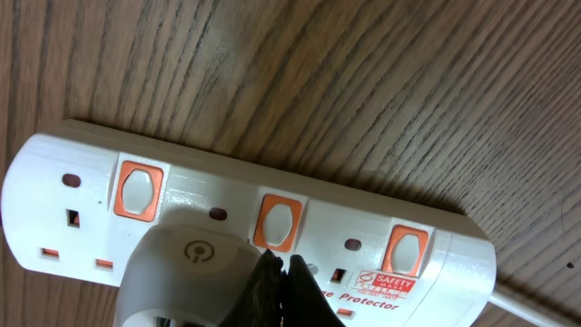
Prompt: The spot at (21, 123) is it farther from camera than the white adapter at (186, 272)? Return a boolean.
Response: True

Prompt: How far does the spot at (18, 53) lie from the point of view of this shot? Tell me briefly.
Response: Roughly 11.3 centimetres.

Prompt: Measure how far the white adapter at (186, 272) and the spot at (534, 35) are from each other. Tell me briefly.
Response: Somewhere around 14.6 centimetres.

Prompt: Based on this photo, what's the distance between the spot at (300, 228) and the spot at (348, 86)? Tell me briefly.
Response: I get 5.9 centimetres.

Prompt: Is the spot at (562, 287) located more distant from the camera compared to the spot at (300, 228)? Return a boolean.
Response: True

